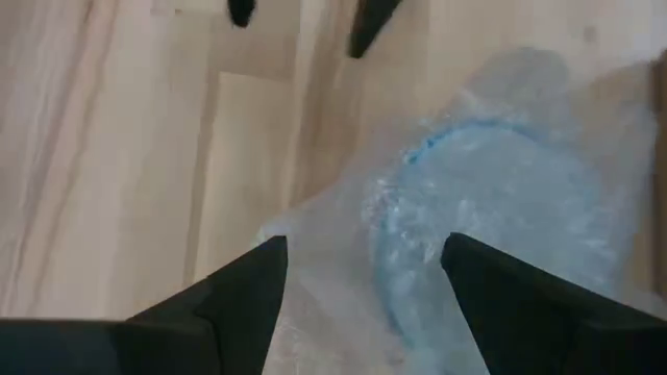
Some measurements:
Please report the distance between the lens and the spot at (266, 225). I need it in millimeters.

Close to 202 mm.

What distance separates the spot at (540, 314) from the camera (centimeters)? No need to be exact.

I'd say 7 cm.

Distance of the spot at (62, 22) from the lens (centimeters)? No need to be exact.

I'd say 19 cm.

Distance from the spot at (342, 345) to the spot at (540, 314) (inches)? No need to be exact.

Close to 6 in.

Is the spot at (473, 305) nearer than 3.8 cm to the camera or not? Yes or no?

No.

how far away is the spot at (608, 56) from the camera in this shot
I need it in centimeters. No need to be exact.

Approximately 26 cm.

